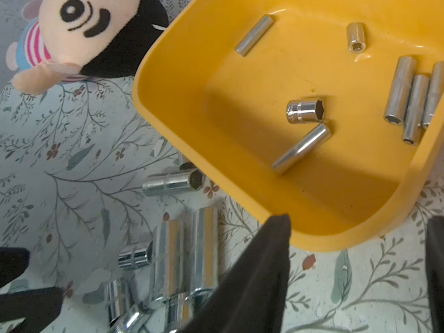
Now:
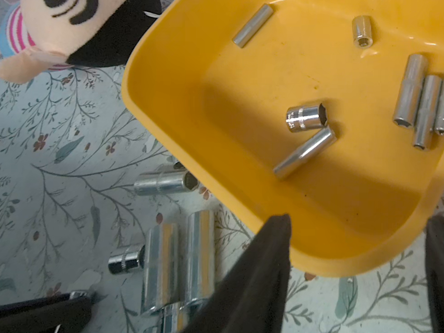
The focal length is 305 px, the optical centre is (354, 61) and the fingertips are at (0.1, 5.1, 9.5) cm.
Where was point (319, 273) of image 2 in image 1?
[313, 249]
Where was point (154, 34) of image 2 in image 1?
[162, 45]
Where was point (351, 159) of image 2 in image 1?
[344, 154]
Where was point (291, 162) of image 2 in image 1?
[288, 157]
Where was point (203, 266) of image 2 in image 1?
[207, 259]
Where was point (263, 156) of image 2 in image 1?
[263, 156]
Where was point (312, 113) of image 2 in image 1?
[310, 108]
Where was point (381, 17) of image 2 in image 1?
[373, 24]
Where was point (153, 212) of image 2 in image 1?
[160, 212]
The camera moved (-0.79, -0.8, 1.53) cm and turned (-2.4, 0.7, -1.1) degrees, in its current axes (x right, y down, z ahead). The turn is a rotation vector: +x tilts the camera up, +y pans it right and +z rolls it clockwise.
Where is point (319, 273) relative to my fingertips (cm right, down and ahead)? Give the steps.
Match in image 1: (313, 249)
Lens distortion: small
With the camera's turn undone = (313, 249) rotated by (2.4, -0.7, 1.1) degrees = (307, 231)
Disparity in y = 231 - 273 = -42 px
Pixels from centre = 231 - 61 = 170 px
Depth = (focal length * move down - pixels from centre * move ahead) / disparity = (305 * (-0.8) - 170 * 1.53) / (-42) = (-244 - 260.1) / (-42) = -504.1 / (-42) = 12.0 cm
Right of the camera: about -1.4 cm
Down from the camera: about 7.8 cm
Offset = (right, down, depth) - fingertips = (-1.4, 7.8, 12.0) - (0.1, 5.1, 9.5) = (-1.5, 2.7, 2.5) cm
Between the fingers? no
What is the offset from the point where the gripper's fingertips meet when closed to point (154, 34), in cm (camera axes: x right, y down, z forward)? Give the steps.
Match in image 1: (162, 45)
Lens distortion: small
With the camera's turn undone = (162, 45) rotated by (2.4, -0.7, 1.1) degrees = (157, 28)
Disparity in y = 28 - 34 = -6 px, too small to triangulate
Estimated depth: about 24.3 cm
Right of the camera: about -16.0 cm
Down from the camera: about -2.0 cm
Offset = (right, down, depth) - fingertips = (-16.0, -2.0, 24.3) - (0.1, 5.1, 9.5) = (-16.1, -7.1, 14.8) cm
Between the fingers? no
